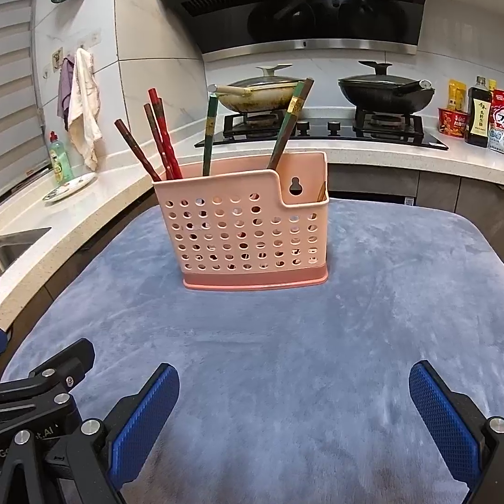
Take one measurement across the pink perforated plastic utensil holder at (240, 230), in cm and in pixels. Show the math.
Real size ≈ 16.0 cm
Edge pixels: (238, 156), (249, 289)
Size in pixels = √((249 − 238)² + (289 − 156)²) = 133 px
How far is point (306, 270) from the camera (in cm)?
33.8
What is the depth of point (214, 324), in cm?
30.4
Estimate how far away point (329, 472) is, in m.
0.184
